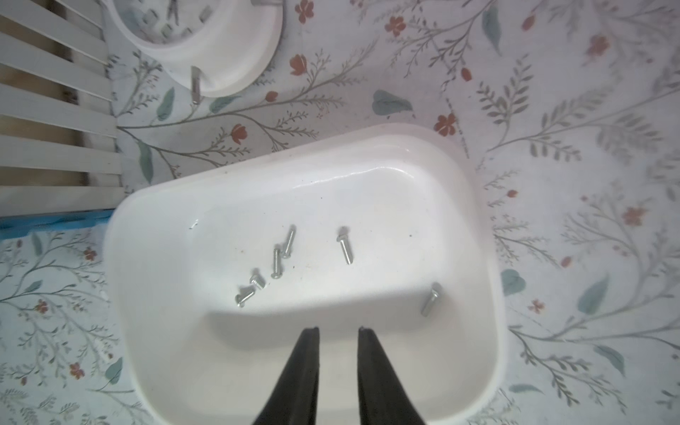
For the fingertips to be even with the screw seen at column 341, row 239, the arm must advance eleven centimetres.
